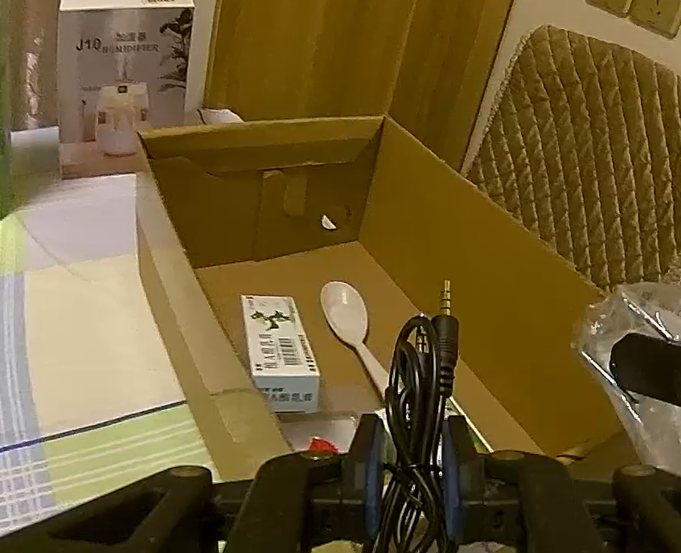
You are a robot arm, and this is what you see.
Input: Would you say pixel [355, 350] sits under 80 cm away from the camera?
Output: yes
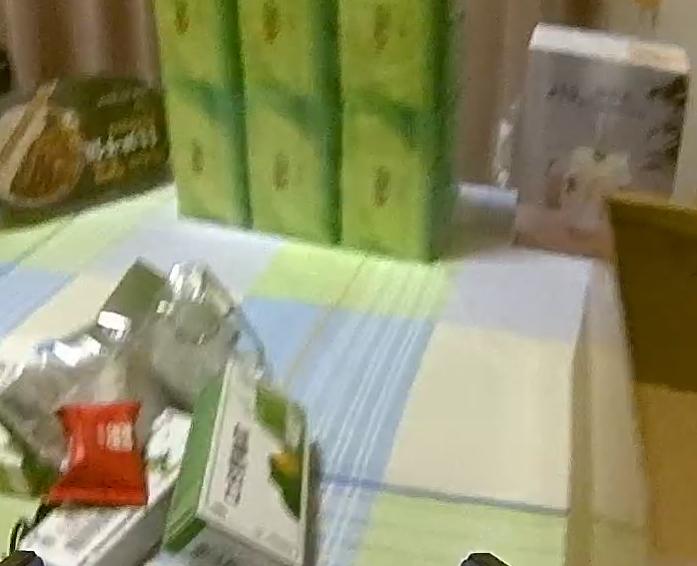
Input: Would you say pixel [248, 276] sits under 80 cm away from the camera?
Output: yes
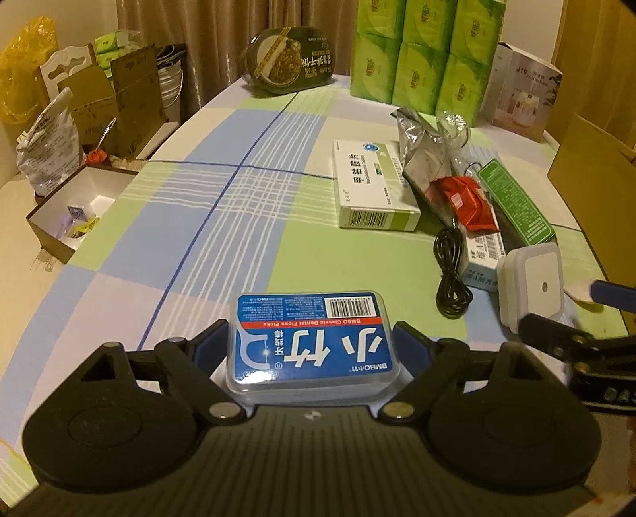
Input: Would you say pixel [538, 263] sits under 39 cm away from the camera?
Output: yes
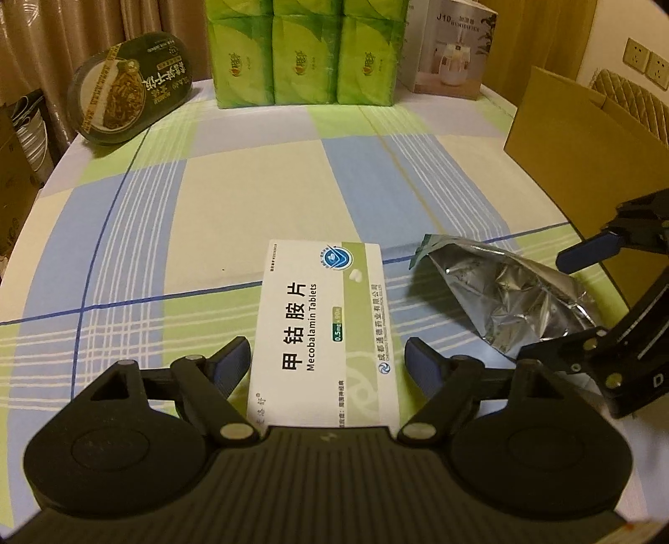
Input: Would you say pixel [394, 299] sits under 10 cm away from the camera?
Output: no
